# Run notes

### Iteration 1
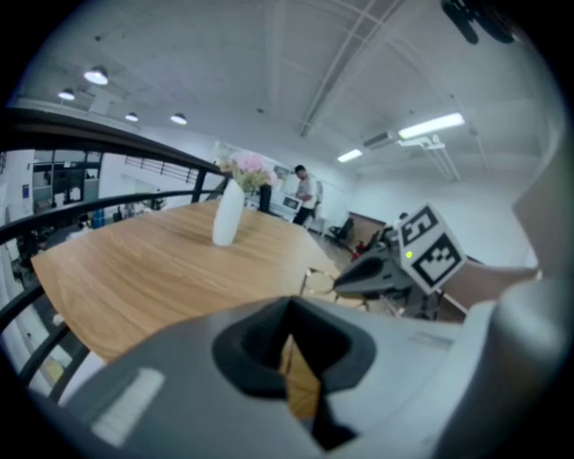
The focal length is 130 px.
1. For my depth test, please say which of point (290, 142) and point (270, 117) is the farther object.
point (290, 142)
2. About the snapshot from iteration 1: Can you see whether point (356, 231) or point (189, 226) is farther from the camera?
point (356, 231)
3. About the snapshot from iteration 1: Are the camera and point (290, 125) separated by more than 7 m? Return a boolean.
false

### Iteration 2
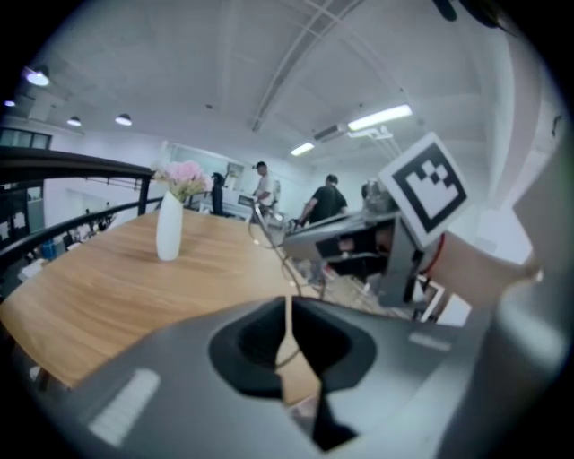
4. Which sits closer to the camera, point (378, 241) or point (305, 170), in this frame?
point (378, 241)
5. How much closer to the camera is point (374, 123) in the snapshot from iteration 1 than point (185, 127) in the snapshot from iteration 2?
0.78 m
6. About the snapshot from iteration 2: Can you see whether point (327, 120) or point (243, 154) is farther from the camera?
point (243, 154)
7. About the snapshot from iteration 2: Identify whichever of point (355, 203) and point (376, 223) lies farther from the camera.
point (355, 203)
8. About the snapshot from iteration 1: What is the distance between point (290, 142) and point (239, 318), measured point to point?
about 5.59 m
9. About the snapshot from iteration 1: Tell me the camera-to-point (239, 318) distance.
about 0.07 m
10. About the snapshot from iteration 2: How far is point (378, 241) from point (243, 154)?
about 5.44 m
